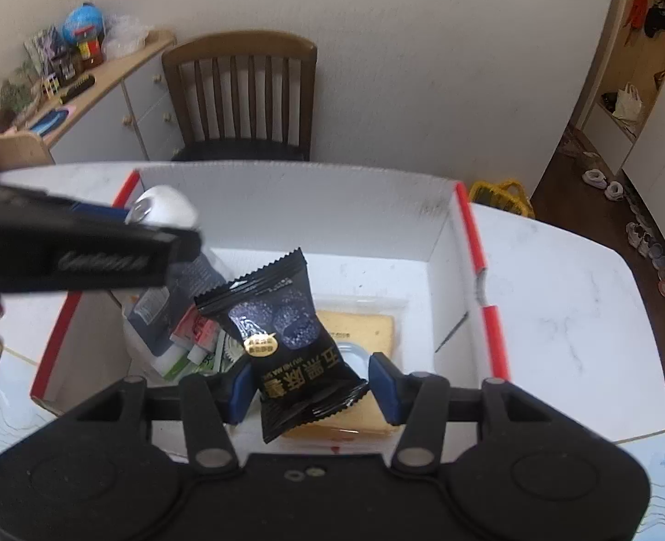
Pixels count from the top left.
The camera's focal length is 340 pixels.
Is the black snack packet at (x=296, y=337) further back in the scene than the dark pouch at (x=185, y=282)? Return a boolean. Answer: false
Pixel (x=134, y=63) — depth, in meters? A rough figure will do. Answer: That's 0.65 meters.
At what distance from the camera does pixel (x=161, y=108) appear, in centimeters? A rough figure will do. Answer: About 83 centimeters.
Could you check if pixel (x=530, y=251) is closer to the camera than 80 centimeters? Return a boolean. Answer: true
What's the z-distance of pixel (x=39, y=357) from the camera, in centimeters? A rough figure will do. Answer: Estimated at 25 centimeters.
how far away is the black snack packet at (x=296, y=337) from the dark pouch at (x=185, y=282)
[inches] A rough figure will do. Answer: About 6 inches.
